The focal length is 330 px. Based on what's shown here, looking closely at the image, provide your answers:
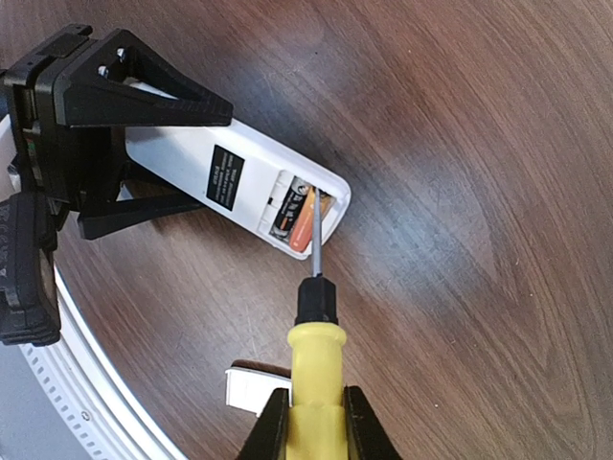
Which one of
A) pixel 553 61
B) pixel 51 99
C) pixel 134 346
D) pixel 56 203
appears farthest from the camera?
pixel 134 346

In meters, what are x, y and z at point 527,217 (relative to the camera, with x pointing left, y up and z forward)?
(-0.132, 0.007, 0.169)

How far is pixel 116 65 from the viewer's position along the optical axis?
0.379 feet

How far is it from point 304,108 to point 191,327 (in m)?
0.16

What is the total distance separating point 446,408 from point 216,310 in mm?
165

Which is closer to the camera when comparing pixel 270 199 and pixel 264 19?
pixel 270 199

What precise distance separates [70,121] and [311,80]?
0.14 meters

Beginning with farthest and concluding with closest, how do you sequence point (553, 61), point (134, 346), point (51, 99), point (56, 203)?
point (134, 346) > point (553, 61) > point (56, 203) > point (51, 99)

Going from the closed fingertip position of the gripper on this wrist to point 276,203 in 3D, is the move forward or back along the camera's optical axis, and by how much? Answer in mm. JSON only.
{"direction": "forward", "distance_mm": 65}

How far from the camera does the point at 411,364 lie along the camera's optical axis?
0.597ft

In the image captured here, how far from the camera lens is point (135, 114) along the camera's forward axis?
114mm

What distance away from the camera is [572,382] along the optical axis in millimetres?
166

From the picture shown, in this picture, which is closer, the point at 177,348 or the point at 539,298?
the point at 539,298

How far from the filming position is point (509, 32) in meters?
0.16

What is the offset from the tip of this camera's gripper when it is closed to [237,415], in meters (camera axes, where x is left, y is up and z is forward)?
(0.054, -0.077, 0.107)

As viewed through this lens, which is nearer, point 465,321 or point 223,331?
point 465,321

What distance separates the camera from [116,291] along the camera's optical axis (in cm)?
20.7

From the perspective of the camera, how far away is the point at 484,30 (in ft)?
0.54

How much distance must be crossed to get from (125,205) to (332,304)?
0.13 m

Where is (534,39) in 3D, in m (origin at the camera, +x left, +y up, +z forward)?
(-0.154, 0.130, 0.161)

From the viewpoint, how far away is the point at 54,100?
90mm

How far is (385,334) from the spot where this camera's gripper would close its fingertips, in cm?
10.1

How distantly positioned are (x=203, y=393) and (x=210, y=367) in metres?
0.02

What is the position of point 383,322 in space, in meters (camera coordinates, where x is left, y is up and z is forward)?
(-0.043, -0.056, 0.183)

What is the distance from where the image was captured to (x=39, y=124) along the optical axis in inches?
3.80

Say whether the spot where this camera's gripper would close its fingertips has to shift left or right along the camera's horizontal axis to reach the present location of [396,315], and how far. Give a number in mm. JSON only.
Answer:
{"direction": "right", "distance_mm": 48}

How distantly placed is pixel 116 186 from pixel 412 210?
0.17 m
